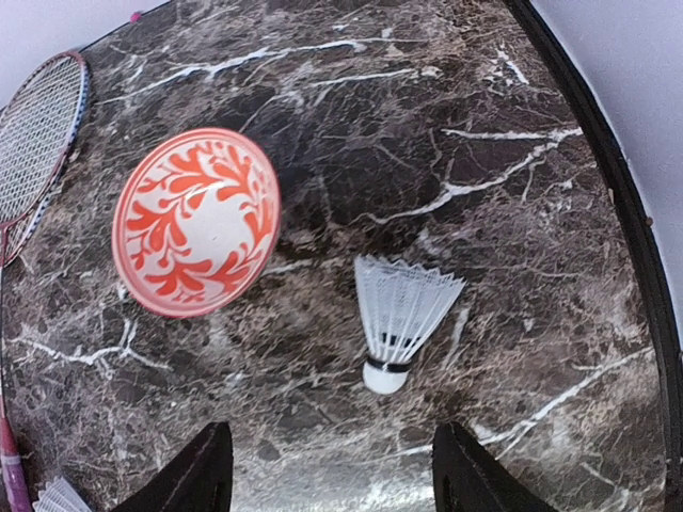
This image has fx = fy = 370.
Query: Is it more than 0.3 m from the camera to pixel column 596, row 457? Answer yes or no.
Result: No
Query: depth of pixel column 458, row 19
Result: 26.4 cm
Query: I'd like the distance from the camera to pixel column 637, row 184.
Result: 25.3 cm
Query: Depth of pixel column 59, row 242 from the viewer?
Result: 28.4 cm
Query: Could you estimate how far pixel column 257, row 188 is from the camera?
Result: 22.7 cm
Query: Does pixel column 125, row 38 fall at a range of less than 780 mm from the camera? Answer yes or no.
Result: Yes
